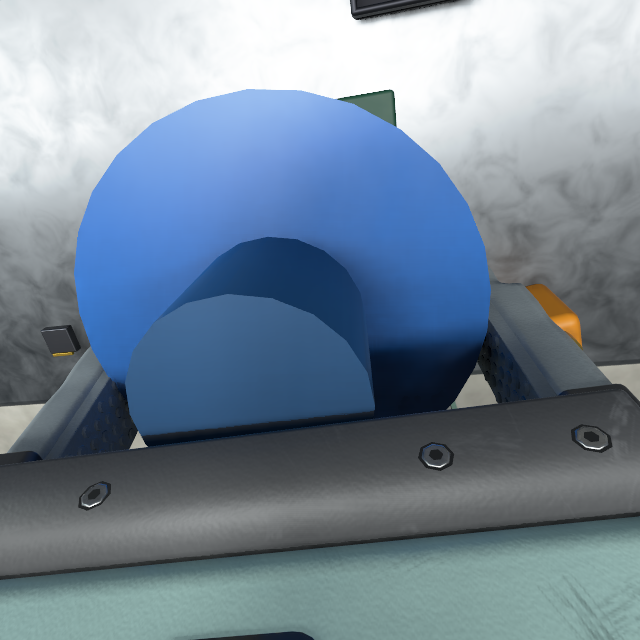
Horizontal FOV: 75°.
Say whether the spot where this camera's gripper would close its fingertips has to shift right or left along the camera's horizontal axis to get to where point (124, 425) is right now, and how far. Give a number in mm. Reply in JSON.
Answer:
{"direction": "left", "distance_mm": 48}

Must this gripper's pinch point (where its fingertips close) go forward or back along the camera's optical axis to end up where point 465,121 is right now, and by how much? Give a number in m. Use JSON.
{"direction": "forward", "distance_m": 0.401}

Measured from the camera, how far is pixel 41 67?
1.898 ft

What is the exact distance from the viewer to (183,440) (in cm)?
7.4

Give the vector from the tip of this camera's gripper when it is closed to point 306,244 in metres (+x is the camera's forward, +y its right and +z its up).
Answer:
(-0.060, 0.002, 0.008)

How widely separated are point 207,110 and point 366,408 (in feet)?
0.214

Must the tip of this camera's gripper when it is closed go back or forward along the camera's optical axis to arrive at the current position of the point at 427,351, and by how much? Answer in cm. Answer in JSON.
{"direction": "back", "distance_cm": 4.9}

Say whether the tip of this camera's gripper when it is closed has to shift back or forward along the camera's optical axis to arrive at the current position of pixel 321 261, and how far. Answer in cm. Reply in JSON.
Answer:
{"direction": "back", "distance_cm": 6.6}

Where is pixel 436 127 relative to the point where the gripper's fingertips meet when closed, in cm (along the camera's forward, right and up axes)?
(40.7, 16.1, 24.9)

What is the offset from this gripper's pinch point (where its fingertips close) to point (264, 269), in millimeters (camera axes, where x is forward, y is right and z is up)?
(-80, -4, 0)

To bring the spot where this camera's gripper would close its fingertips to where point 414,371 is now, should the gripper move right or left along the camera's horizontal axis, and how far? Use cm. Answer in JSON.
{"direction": "right", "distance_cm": 2.9}

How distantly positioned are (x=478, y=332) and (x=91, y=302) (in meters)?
0.094

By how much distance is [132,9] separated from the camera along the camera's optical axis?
0.538 metres

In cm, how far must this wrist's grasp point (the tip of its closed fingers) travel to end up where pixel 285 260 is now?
7.4

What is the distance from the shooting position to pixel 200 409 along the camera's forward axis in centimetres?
7.1

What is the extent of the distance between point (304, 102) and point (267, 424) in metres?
0.061

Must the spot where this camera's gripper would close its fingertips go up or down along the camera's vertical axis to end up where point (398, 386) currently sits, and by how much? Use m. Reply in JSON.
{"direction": "down", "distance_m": 0.026}

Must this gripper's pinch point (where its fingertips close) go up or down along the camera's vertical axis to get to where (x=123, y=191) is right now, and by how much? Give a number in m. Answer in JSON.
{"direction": "up", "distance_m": 0.019}

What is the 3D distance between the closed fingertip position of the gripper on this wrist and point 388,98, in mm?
486

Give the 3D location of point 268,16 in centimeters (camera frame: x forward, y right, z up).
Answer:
(52.6, -6.5, 38.2)
